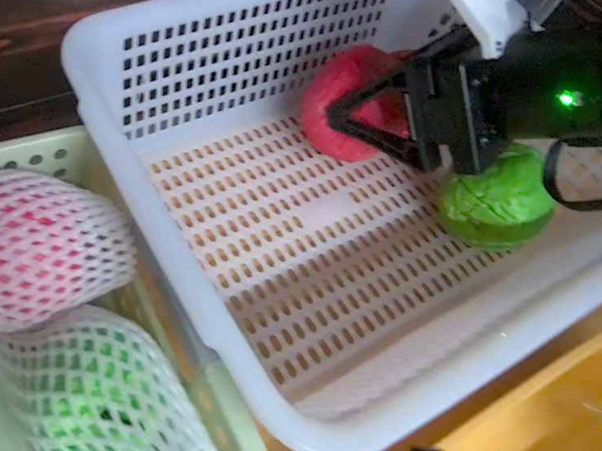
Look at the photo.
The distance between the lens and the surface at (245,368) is 9.1 in.
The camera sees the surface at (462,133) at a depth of 13.3 in.
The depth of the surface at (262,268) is 15.1 in.
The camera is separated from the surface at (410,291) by 16.6 in.
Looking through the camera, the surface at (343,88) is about 15.5 in away.
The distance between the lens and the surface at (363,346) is 15.1 in.
